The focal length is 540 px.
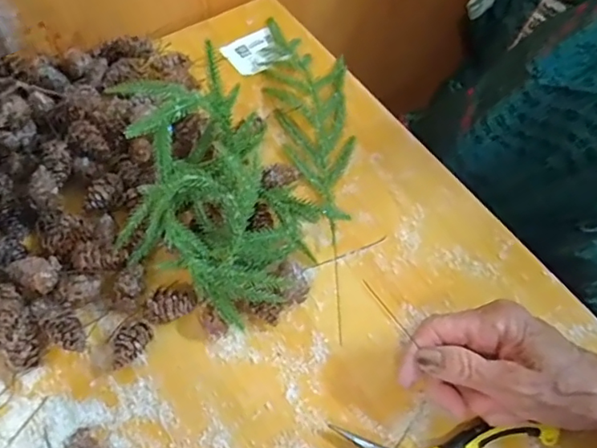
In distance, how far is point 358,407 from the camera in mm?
362

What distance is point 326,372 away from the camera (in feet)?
1.227

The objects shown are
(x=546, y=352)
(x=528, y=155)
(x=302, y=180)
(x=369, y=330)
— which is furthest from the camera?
(x=528, y=155)

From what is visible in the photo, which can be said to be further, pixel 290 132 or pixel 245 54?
pixel 245 54

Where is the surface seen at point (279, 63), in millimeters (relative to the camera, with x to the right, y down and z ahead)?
(-18, -152, 515)

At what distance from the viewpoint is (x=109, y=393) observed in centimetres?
35.8

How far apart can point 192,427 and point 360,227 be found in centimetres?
19.6

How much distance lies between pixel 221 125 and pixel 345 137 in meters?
0.124

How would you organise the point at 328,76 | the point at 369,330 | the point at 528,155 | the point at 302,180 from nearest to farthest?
the point at 369,330 → the point at 302,180 → the point at 328,76 → the point at 528,155

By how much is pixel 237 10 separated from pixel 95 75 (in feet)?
0.523

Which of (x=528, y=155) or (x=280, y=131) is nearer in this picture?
(x=280, y=131)

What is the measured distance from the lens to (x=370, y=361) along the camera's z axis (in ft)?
1.241

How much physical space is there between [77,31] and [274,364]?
354 millimetres

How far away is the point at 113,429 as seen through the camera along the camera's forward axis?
34.7cm

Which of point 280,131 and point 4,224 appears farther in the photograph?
point 280,131

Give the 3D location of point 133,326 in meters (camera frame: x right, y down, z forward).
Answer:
(-0.112, 0.069, 0.365)

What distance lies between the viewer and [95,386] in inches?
14.21

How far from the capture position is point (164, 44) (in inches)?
20.10

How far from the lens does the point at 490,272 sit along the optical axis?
0.422m

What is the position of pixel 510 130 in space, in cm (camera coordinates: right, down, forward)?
(22.3, -9.8, 57.7)

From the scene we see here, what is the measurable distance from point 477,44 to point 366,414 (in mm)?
675

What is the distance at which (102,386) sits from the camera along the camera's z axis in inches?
14.21

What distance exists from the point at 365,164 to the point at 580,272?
34.8 centimetres
